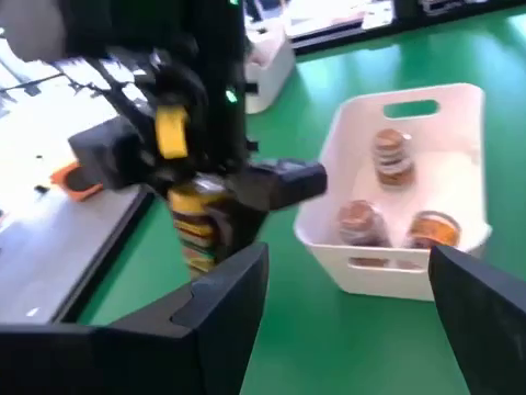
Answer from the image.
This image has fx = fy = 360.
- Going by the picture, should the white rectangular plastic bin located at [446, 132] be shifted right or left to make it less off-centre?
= left
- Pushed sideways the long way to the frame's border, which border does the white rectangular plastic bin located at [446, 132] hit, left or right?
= left
